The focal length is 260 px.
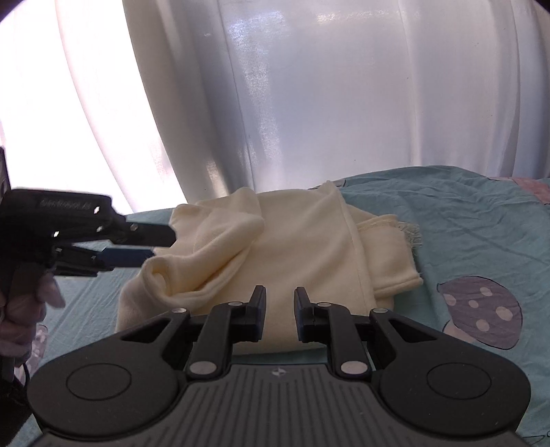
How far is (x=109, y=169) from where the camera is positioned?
1.682 feet

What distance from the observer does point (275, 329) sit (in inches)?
7.34

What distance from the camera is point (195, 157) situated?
1.544 feet

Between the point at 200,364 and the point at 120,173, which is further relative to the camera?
the point at 120,173

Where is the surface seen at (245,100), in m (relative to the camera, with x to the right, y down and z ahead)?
(-0.064, -0.241, 0.421)

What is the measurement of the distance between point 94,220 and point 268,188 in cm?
42.0

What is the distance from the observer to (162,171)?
0.51 metres

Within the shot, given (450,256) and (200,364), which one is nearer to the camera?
(200,364)

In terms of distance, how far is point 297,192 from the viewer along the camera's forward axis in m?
0.39

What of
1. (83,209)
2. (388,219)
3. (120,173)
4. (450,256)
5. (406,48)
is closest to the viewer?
(83,209)

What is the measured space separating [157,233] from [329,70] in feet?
1.26

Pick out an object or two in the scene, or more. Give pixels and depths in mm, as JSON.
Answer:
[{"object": "sheet", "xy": [464, 224], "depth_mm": 257}]

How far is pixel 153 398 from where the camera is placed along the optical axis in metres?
0.04

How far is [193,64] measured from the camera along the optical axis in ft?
1.20

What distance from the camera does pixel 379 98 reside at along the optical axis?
0.39 m

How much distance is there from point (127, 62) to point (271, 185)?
1.319ft

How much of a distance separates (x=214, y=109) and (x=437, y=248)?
42.6 centimetres

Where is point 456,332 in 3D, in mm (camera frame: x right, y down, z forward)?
(141, 79, 160)
